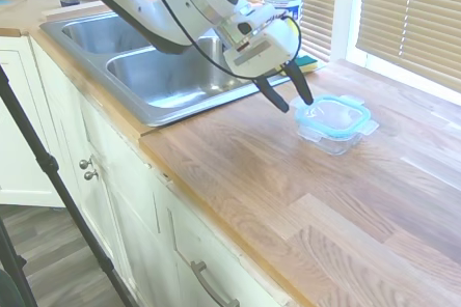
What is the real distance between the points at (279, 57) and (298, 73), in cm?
5.4
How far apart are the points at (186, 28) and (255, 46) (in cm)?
15.1
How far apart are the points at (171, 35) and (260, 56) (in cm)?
18.0
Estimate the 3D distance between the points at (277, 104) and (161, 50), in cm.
27.6
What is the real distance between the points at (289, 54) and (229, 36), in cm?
12.2
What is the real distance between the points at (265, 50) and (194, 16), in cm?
15.4
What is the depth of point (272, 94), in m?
0.857
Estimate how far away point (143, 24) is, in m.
0.640
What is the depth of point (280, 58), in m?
0.748
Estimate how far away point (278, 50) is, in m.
0.737
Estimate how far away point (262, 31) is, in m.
0.724
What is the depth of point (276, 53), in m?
0.747
